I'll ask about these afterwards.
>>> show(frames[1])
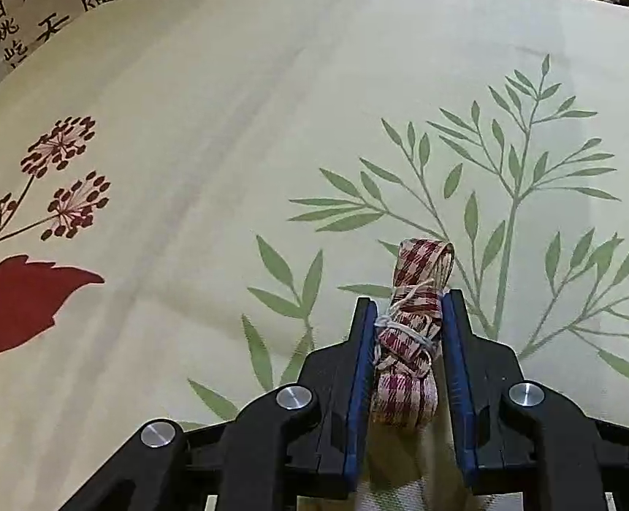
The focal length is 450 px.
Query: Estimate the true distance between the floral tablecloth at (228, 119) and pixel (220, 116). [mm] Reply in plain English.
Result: The estimated distance from pixel (220, 116) to the floral tablecloth at (228, 119) is 6 mm.
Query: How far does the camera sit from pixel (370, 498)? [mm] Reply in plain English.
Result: Pixel (370, 498) lies at roughly 109 mm from the camera.
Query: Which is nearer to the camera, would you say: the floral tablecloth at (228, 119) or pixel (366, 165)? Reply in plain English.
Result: Between the floral tablecloth at (228, 119) and pixel (366, 165), the one that comes first in depth is pixel (366, 165).
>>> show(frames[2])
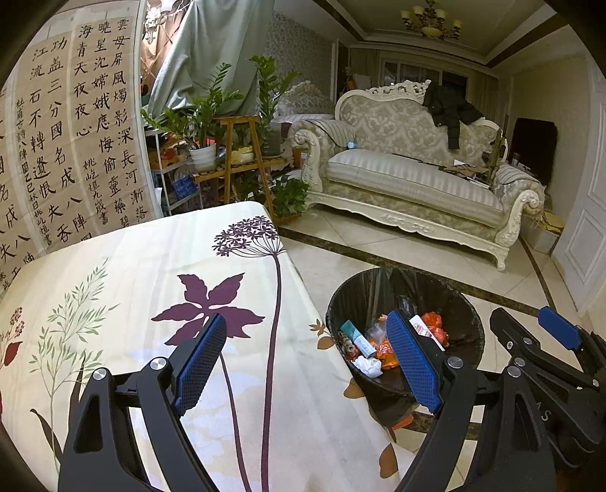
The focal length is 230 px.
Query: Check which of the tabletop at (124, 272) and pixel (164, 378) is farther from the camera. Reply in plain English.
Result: Looking at the tabletop at (124, 272) and pixel (164, 378), the one further back is the tabletop at (124, 272).
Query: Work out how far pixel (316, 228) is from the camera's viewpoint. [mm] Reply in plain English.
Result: The picture puts pixel (316, 228) at a depth of 1597 mm.
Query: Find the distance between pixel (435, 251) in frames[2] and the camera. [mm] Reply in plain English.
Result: Along the camera's viewing axis, pixel (435, 251) in frames[2] is 1412 mm out.
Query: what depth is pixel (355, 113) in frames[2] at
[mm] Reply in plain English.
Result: From the lens, pixel (355, 113) in frames[2] is about 1782 mm away.
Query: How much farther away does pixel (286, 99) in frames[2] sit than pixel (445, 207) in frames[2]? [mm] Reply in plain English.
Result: How much farther pixel (286, 99) in frames[2] is than pixel (445, 207) in frames[2] from the camera: 1354 mm.
